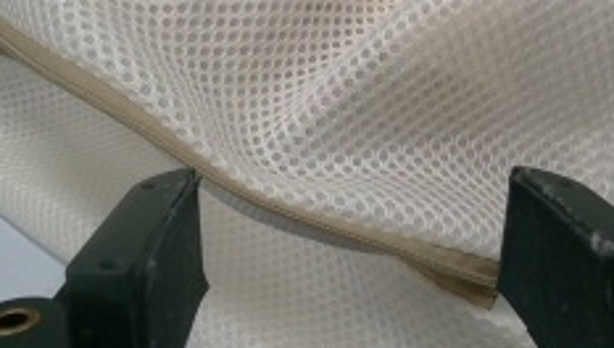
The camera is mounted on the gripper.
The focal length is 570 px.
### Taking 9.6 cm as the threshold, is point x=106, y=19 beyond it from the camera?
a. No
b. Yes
b

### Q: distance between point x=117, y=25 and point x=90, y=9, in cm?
0.9 cm

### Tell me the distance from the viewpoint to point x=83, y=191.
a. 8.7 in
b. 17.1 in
a

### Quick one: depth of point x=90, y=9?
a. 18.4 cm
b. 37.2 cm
a

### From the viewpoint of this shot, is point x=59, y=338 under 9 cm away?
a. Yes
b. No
a

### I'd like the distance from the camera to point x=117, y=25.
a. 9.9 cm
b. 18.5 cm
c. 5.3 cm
b

